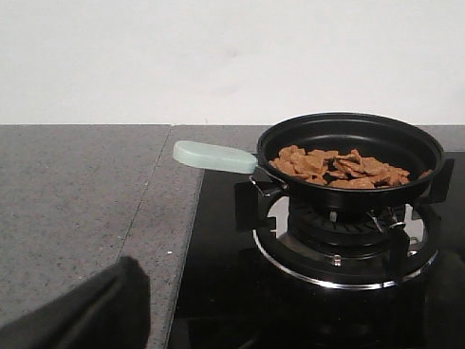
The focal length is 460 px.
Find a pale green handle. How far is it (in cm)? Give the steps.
Position in the image: (193, 154)
Endpoints: (174, 151), (256, 164)
Size in pixels = sqrt((256 - 174)^2 + (164 - 151)^2) = 83 px
Real size: about 6.2 cm
Distance from the camera = focal length * real size / size in pixels = 460 * 6.2 / 83 = 34.4 cm
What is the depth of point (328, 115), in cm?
48.9
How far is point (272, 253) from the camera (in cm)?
40.3
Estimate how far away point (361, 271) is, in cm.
38.2
